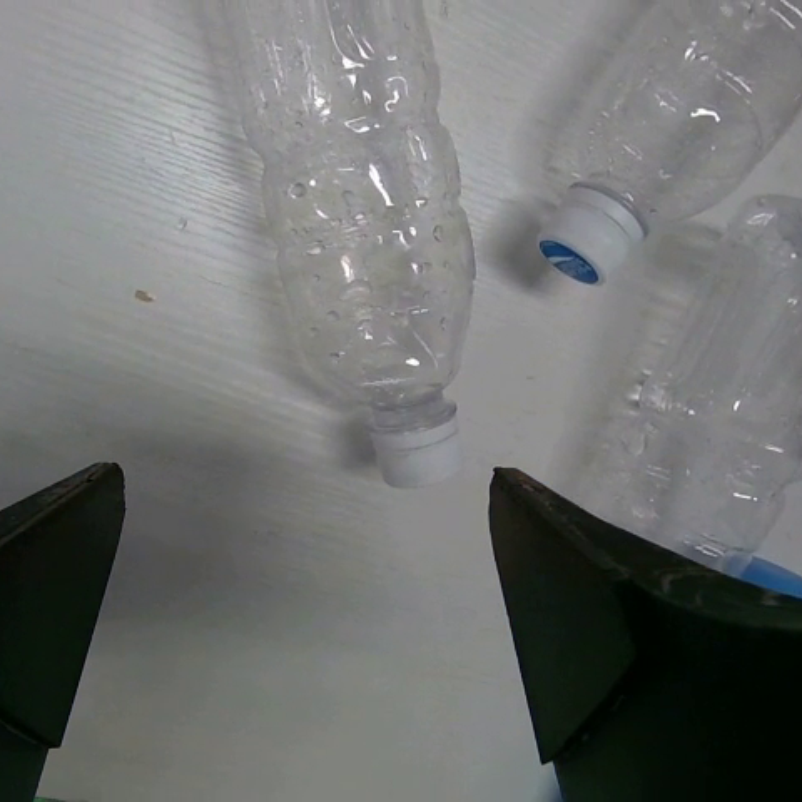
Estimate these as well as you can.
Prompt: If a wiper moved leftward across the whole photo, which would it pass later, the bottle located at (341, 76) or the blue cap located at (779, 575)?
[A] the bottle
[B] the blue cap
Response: [A]

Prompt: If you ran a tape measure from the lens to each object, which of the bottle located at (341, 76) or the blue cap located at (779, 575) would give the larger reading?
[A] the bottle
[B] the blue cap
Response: [B]

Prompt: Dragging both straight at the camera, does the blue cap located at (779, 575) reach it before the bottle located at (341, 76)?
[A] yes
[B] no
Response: [B]

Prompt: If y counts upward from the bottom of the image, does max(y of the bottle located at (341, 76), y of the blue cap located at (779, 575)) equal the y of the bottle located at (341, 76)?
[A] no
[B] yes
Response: [B]

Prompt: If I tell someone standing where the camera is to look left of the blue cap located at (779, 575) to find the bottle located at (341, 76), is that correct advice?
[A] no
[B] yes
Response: [B]

